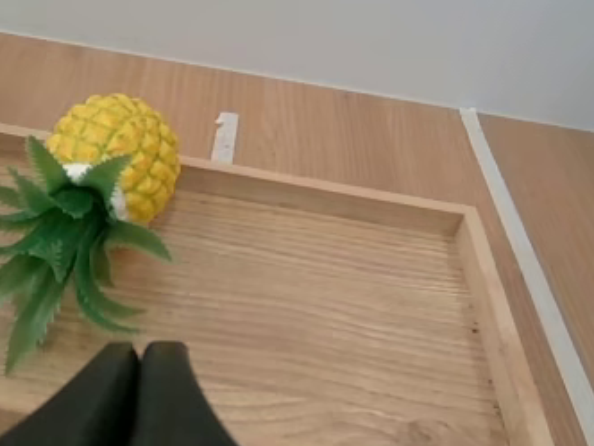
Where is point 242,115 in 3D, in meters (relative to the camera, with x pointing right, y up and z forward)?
(-0.035, 0.068, 0.433)

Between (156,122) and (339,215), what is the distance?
0.108 metres

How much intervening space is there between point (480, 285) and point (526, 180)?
14.5 cm

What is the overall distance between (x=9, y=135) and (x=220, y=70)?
18.2 cm

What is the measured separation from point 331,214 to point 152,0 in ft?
0.666

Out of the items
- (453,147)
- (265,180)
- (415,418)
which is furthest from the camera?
(453,147)

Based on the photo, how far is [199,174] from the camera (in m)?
0.341

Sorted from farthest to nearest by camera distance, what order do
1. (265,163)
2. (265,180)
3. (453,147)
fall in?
1. (453,147)
2. (265,163)
3. (265,180)

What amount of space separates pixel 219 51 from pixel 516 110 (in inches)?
8.32

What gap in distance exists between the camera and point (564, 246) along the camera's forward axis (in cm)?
39.2

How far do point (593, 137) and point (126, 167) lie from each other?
1.195ft

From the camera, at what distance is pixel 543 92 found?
0.490 meters

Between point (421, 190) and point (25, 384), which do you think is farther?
point (421, 190)

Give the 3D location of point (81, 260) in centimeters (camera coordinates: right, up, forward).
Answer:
(-7.8, -1.4, 24.6)

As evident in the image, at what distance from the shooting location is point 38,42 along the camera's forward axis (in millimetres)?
457

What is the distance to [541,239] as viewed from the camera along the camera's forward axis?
39.3cm

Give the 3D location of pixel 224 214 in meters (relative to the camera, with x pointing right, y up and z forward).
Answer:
(-0.036, 0.005, 0.338)

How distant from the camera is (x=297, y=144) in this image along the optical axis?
16.54 inches

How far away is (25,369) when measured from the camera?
24.6cm

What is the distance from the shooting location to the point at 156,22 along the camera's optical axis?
1.494ft

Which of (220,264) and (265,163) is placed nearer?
(220,264)

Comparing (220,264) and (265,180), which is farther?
(265,180)

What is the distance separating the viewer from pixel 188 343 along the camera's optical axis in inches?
10.72
